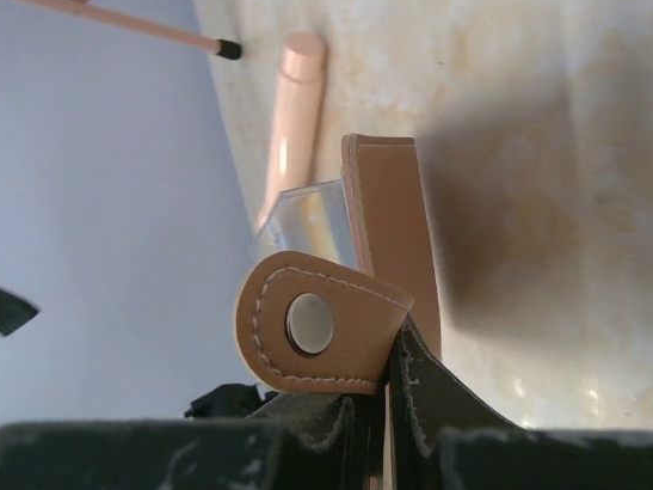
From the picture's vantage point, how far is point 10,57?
79.2 centimetres

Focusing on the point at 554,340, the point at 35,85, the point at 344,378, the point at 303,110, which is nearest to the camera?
the point at 344,378

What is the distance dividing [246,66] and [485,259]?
0.443m

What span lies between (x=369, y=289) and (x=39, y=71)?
0.854 m

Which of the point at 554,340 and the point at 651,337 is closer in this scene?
the point at 651,337

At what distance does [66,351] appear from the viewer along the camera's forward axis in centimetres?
87.0

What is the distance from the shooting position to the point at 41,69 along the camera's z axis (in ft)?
2.642

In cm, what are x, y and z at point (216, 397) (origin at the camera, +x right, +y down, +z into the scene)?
(-13.2, 18.7, 65.5)

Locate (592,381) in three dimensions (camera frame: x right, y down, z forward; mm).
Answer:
(98, 51, 179)

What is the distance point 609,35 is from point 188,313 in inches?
34.09

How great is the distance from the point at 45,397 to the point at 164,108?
492 millimetres

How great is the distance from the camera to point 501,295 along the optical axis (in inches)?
8.72

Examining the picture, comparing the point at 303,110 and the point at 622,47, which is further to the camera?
the point at 303,110

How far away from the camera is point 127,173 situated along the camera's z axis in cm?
86.0

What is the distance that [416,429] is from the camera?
0.231 feet

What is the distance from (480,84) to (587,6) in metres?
0.059

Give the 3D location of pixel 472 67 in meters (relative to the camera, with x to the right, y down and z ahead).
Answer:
(0.058, -0.070, 0.199)

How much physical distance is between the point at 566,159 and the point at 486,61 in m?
0.053

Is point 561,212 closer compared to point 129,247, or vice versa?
point 561,212

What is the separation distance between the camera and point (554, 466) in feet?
0.098

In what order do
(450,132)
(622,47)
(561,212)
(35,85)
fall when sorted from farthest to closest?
(35,85)
(450,132)
(561,212)
(622,47)

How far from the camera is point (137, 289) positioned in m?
0.891

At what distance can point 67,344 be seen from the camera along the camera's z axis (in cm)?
87.0
